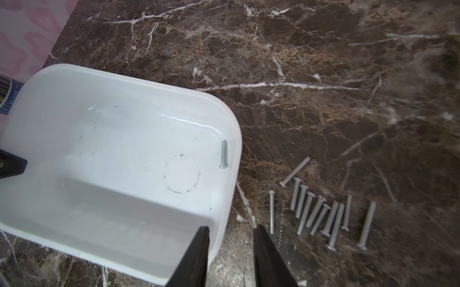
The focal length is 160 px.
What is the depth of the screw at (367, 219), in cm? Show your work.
True size ~ 4.3 cm
Endpoints: (361, 249), (371, 202)
Size in the image = sqrt((371 - 361)**2 + (249 - 202)**2) = 48 px
Depth = focal length * true size / size in the image = 160 * 4.3 / 48 = 14.3 cm
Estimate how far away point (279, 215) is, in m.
0.181
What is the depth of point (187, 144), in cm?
22.2
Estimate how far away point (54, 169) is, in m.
0.223
